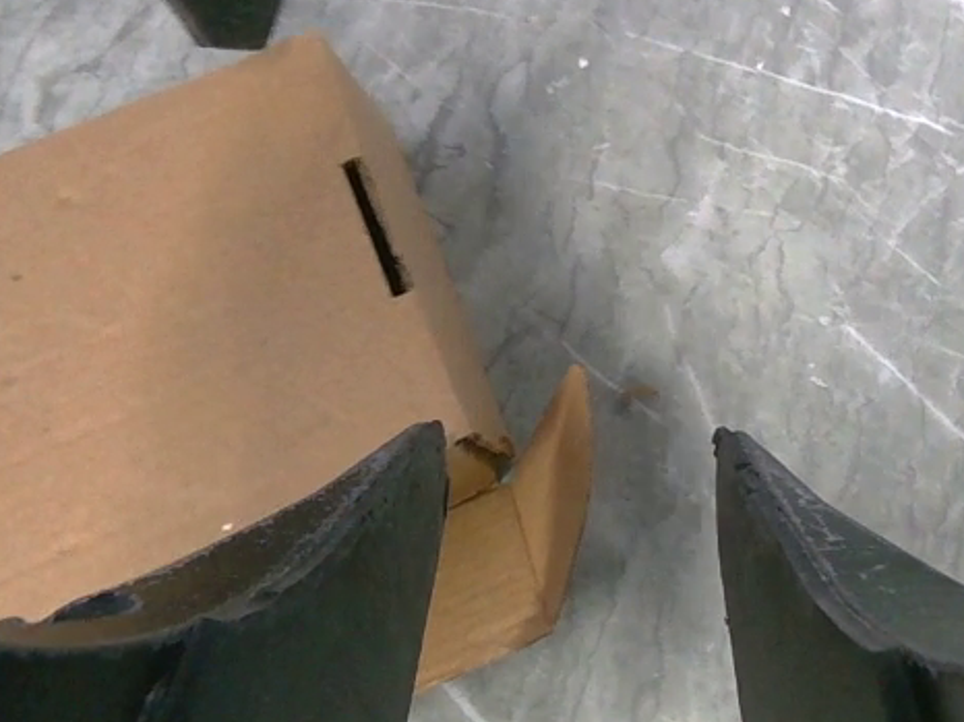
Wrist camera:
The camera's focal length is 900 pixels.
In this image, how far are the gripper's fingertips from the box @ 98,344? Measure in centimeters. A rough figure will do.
9 cm
